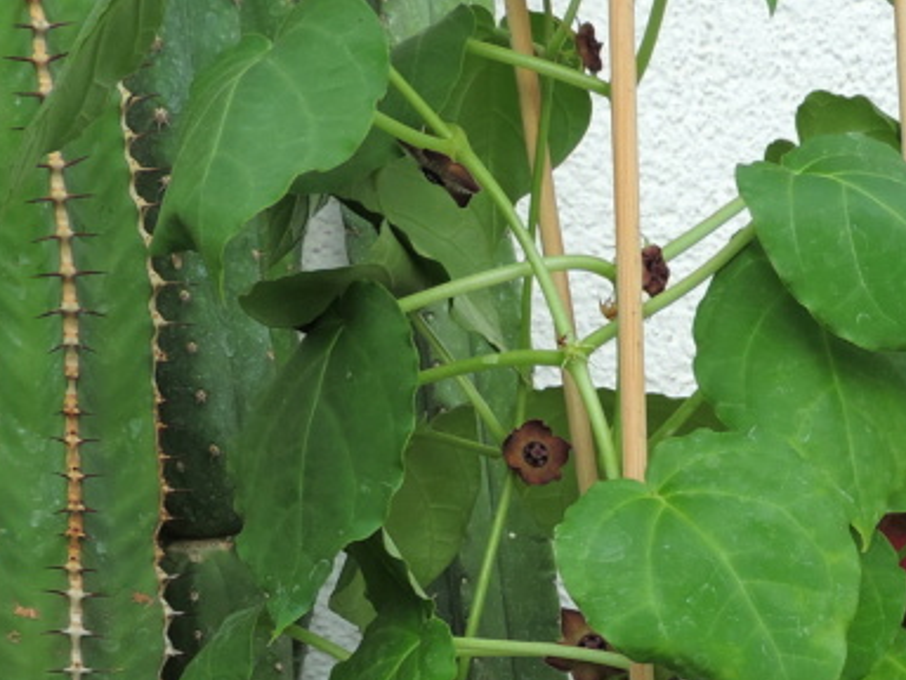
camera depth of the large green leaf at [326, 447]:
67.0 cm
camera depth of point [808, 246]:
65.7 cm
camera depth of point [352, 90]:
62.2 cm
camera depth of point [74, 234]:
76.3 cm
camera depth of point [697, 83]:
100.8 cm
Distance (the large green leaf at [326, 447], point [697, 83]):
38.8 cm
